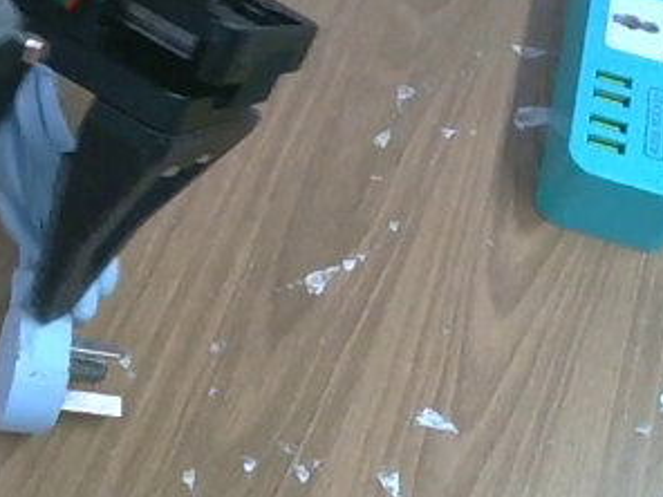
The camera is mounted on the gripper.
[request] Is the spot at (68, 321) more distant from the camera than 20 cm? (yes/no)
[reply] yes
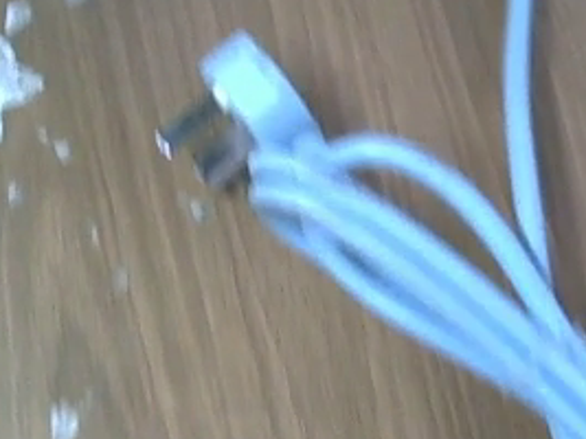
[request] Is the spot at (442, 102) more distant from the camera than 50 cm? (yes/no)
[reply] no
